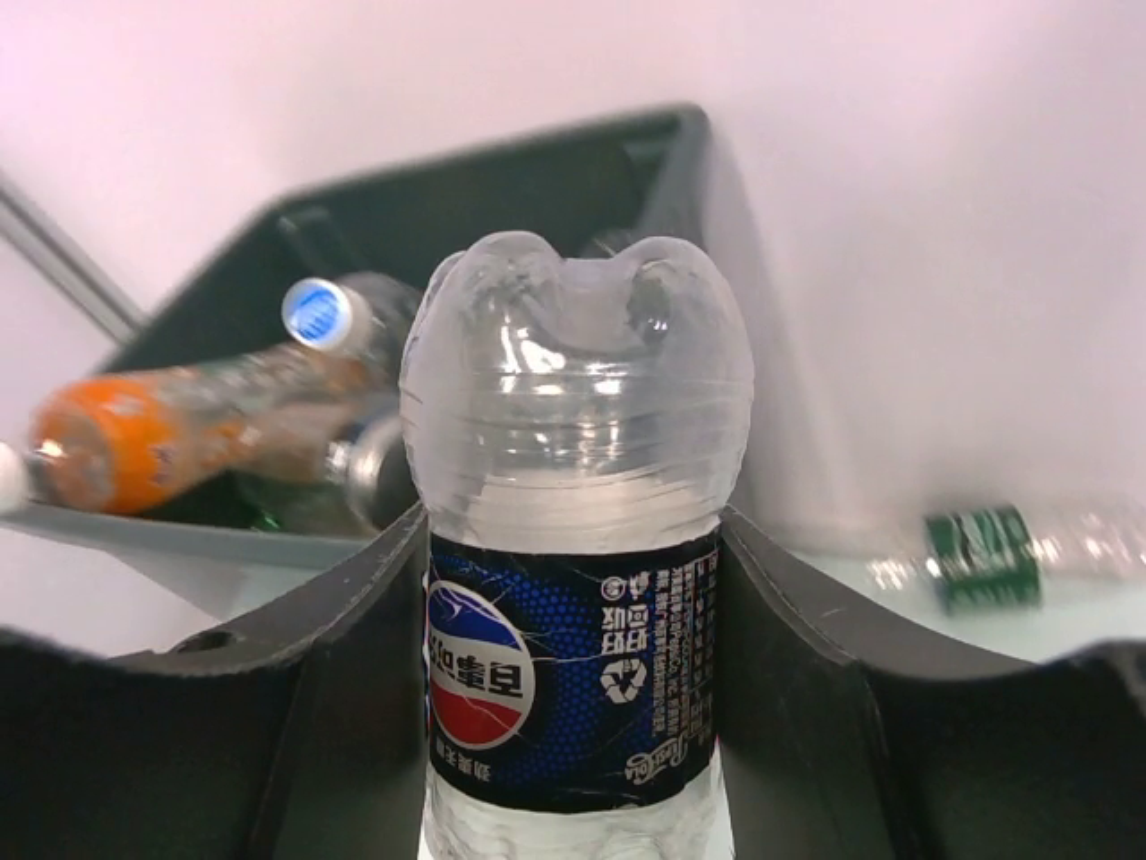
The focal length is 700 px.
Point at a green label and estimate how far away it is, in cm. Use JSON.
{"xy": [989, 568], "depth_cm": 42.3}
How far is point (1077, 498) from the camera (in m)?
0.442
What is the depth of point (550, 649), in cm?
10.3
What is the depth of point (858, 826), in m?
0.067
